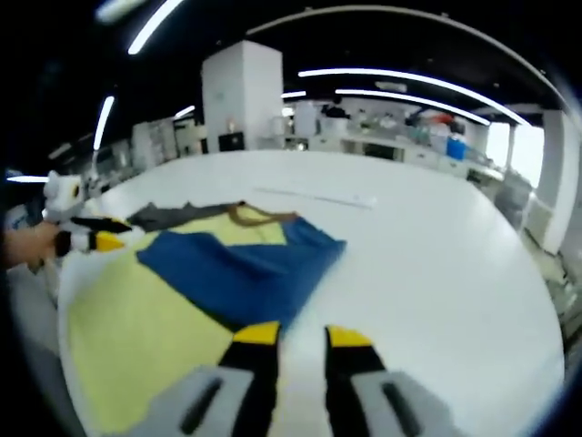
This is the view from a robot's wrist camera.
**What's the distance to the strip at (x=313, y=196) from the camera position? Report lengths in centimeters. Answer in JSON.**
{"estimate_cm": 41.0}

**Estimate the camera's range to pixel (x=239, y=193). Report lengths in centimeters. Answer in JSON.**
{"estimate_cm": 45.2}

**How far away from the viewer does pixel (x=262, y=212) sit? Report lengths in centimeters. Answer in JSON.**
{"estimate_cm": 34.1}

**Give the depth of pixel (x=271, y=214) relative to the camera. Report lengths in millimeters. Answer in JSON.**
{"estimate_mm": 337}

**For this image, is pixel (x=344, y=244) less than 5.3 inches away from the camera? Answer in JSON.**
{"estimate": false}

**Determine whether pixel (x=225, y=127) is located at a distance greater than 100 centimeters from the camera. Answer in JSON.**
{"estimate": true}

